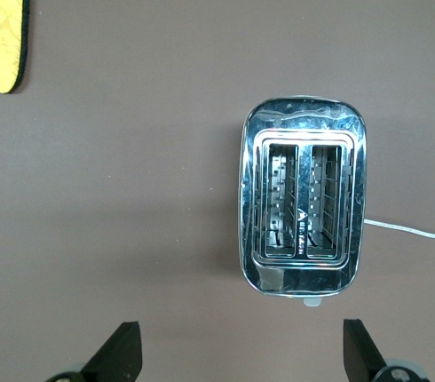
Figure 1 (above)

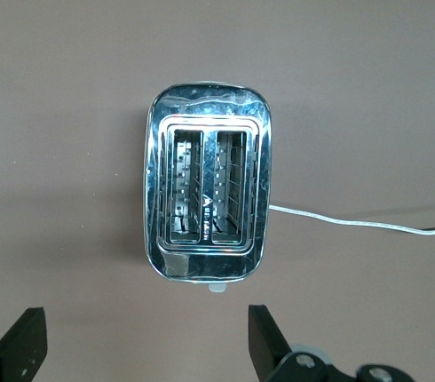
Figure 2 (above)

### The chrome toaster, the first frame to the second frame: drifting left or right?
left

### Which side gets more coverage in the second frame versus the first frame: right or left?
right

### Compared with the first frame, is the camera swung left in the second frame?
no

